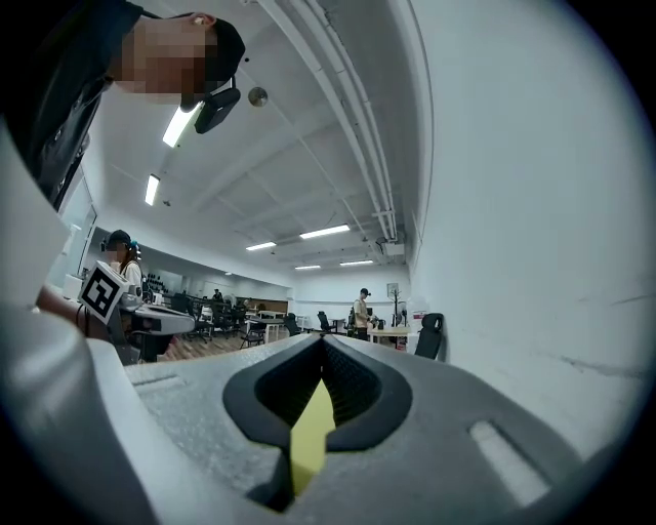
The estimated depth of pixel 253,208 from the camera is 3.89 m.
The direct distance between pixel 371,207 and pixel 213,185 works out to 3.81 m.
Measured from the camera, pixel 196,345 is 2.61 m away.
The z-distance from the camera to pixel 195,249 is 4.03 m.
Relative to the camera, pixel 213,185 sits at a depth of 2.91 m.
The estimated depth of pixel 371,207 from the camera is 3.61 m.
Taking depth into account, pixel 195,249 and pixel 196,345 are 2.91 m apart.
Out of pixel 366,270 and pixel 437,307, closest to the camera is pixel 437,307.
